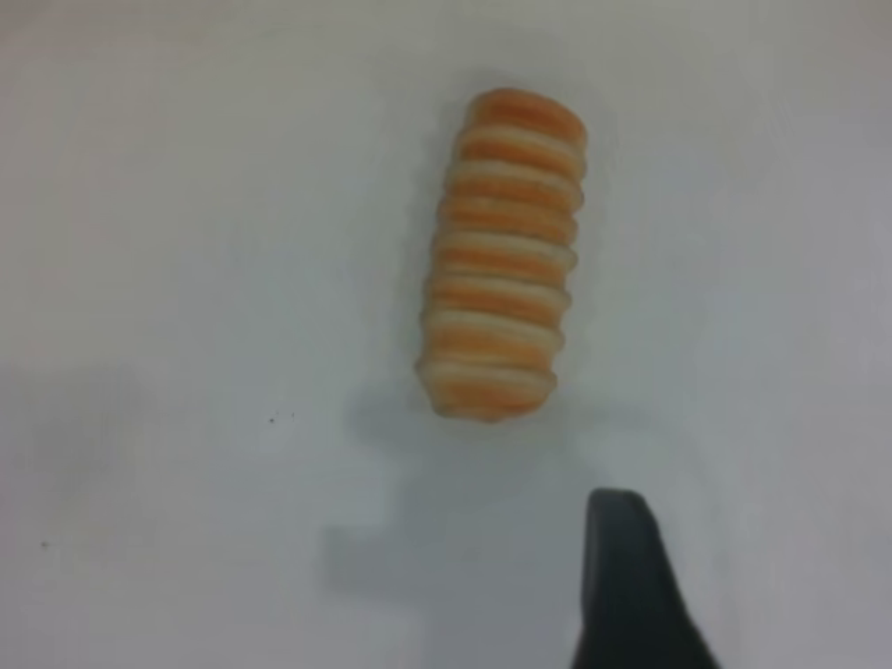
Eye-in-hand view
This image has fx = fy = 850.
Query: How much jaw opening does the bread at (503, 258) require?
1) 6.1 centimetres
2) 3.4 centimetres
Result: 1
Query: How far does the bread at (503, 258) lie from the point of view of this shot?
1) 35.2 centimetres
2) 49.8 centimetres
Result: 1
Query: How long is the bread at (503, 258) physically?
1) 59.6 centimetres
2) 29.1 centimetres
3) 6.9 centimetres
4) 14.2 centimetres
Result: 4
